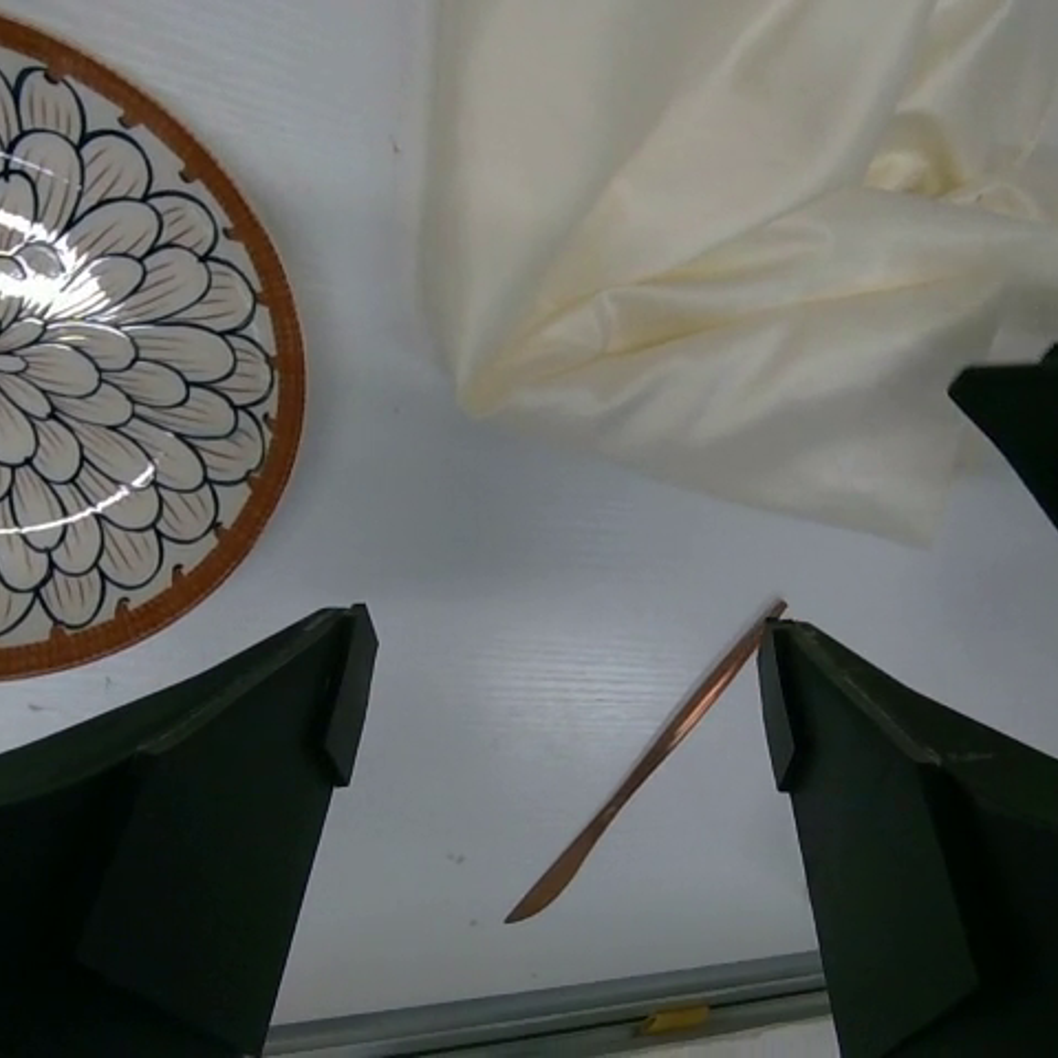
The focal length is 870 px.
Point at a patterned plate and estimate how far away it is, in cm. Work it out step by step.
Position in the image: (98, 384)
Opposite edges: (96, 62), (96, 655)
Size in pixels = 655 - 62 = 593 px
Actual size: about 18.5 cm
Distance = focal length * actual size / size in pixels = 870 * 18.5 / 593 = 27.1 cm
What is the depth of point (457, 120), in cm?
32.0
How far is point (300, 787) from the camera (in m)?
0.125
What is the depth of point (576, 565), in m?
0.390
